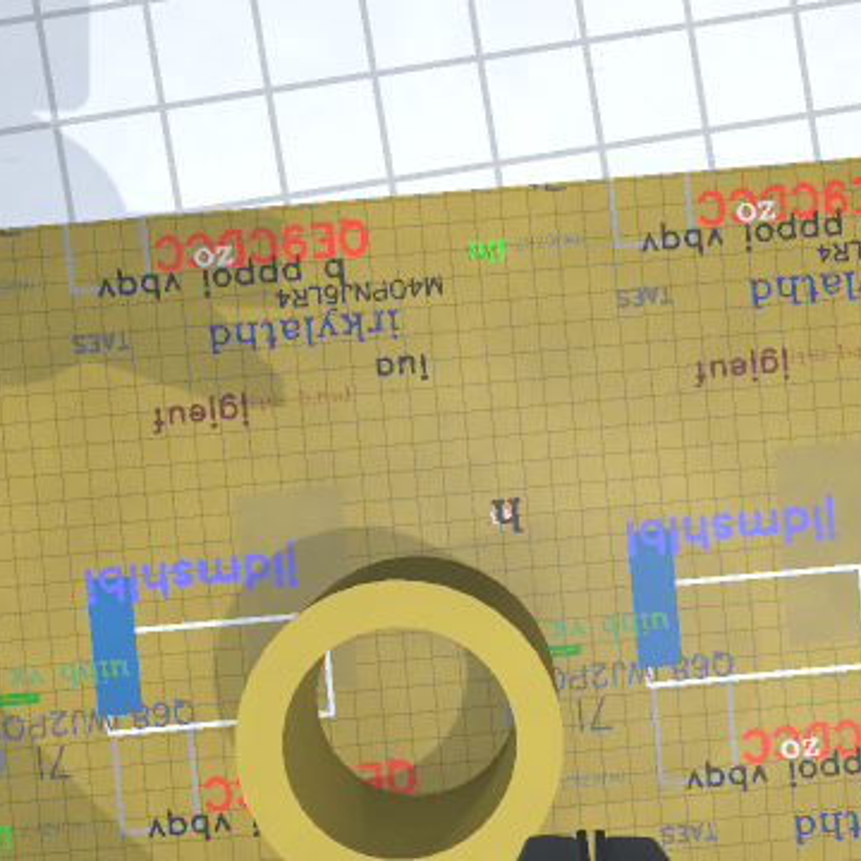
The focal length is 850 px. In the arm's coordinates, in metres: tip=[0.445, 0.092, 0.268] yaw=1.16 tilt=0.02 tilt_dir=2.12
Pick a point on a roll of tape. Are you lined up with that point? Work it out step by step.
Roll of tape: at (355, 809)
Going straight down, the gripper lands at: (541, 561)
Gap right in the picture ≈ -0.065 m
Gap up in the picture ≈ -0.085 m
Picture right, in the arm's axes = (cos(yaw), sin(yaw)) = (cos(1.16), sin(1.16)) = (0.399, 0.917)
Picture up, in the arm's axes = (-sin(yaw), cos(yaw)) = (-0.917, 0.399)
Move = gap right × picture right + gap up × picture up = -0.065 × (0.399, 0.917) + (-0.085) × (-0.917, 0.399) = (0.052, -0.094) m
Target = tip + move = (0.445, 0.092) + (0.052, -0.094) = (0.497, -0.002) m
Distance to move = √(0.052² + (-0.094)²) = 0.107 m
Lined up (within 0.02 m)? 0.107 ≥ 0.02, so no
